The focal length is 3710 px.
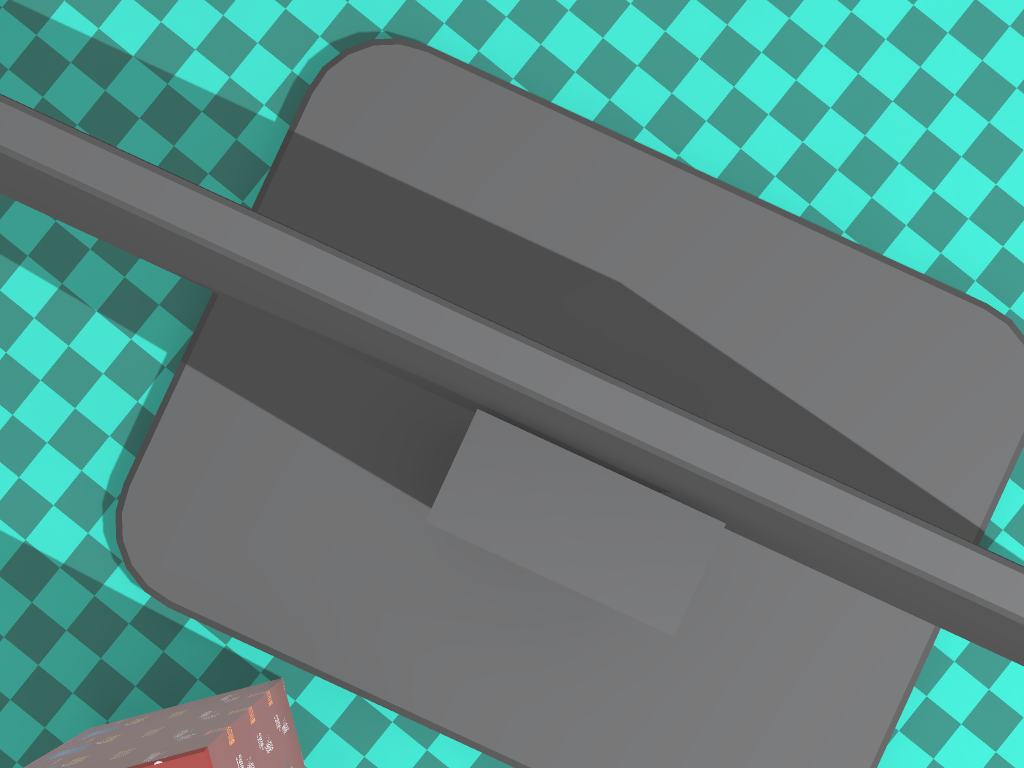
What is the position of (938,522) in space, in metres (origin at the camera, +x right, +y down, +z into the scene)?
(0.117, 0.038, 1.016)

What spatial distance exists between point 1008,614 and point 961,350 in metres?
0.454

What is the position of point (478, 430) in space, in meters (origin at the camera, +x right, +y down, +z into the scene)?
(-0.007, 0.009, 0.746)

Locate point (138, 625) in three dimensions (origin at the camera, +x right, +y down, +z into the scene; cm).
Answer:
(-10.3, 6.7, 102.3)

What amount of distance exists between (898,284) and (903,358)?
0.80 inches

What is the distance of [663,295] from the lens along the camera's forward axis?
101.7 cm

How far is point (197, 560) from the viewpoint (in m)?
1.014

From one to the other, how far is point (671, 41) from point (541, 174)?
5.3cm

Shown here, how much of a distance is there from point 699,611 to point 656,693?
2.5 centimetres

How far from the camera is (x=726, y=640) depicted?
3.328 feet

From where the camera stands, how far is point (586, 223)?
101.7cm

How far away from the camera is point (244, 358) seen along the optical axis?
39.99 inches

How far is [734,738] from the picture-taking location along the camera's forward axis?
1.014 meters

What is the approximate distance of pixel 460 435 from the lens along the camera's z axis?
1015 millimetres

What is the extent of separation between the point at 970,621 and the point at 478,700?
1.107 ft

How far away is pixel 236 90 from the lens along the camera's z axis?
1.028 meters

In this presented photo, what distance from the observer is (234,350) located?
101.6 cm

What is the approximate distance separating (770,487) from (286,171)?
1.533 ft
